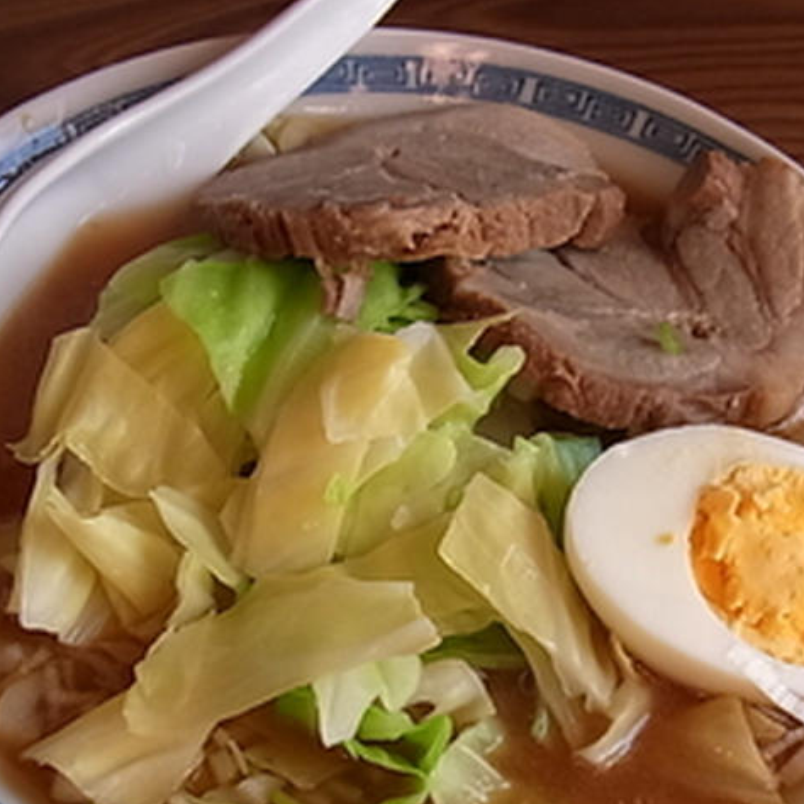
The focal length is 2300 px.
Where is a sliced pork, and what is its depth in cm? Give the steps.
Position in the image: (421, 190)
Edges: (201, 207), (614, 184)
Apparent size = sqrt((614 - 201)^2 + (207 - 184)^2) = 414 px
True size ≈ 7.3 cm
Distance = focal length * true size / apparent size = 2300 * 7.3 / 414 = 40.6 cm
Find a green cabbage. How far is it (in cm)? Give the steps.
Position in the image: (228, 679)
Edges: (61, 770), (404, 584)
Apparent size = sqrt((404 - 61)^2 + (770 - 584)^2) = 390 px
True size ≈ 6.1 cm
Distance = focal length * true size / apparent size = 2300 * 6.1 / 390 = 36.0 cm
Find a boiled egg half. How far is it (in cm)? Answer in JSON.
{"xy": [742, 565], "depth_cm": 37.6}
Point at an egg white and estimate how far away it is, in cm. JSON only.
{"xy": [660, 567], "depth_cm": 37.7}
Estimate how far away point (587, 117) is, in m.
0.45
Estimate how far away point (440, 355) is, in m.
0.39
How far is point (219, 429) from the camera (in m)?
0.39
